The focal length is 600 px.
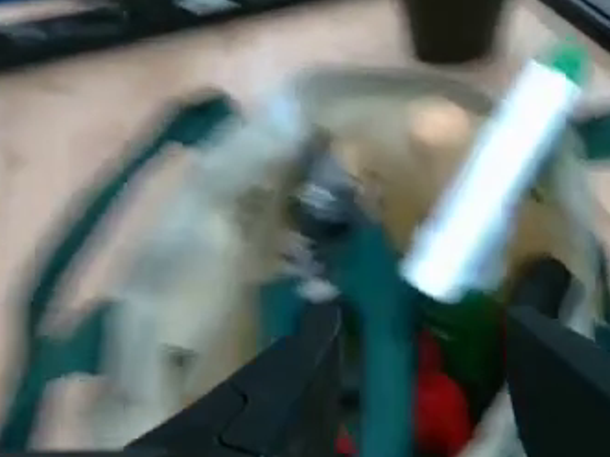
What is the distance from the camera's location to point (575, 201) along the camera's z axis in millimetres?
168

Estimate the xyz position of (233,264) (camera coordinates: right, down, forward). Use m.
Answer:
(-0.023, 0.012, 0.200)

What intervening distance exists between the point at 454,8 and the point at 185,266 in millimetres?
343

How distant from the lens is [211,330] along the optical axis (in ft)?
0.62

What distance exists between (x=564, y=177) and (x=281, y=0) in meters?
0.49

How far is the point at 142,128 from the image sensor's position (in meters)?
0.49

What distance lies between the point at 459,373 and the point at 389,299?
28 millimetres

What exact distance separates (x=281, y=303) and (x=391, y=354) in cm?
4.8

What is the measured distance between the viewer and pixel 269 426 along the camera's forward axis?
65 millimetres

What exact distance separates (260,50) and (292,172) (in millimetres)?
366

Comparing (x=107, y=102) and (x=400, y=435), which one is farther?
(x=107, y=102)

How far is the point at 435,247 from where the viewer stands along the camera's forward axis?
0.16 m

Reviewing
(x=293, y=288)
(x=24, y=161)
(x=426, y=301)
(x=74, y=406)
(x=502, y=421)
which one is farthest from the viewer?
(x=24, y=161)

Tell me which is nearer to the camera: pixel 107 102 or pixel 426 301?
pixel 426 301

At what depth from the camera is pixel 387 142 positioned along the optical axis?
21.6 cm

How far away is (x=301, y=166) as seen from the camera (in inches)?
8.77

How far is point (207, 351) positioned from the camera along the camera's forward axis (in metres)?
0.19

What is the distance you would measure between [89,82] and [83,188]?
15.5 centimetres

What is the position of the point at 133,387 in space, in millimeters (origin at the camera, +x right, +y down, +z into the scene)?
(-46, 44, 169)

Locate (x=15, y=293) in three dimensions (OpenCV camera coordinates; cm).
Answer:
(-17.2, 3.9, 37.8)

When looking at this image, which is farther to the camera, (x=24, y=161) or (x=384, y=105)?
(x=24, y=161)

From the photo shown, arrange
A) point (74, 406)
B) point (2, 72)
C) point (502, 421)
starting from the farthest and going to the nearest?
point (2, 72) > point (74, 406) > point (502, 421)

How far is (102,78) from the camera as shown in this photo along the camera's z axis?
0.56 metres
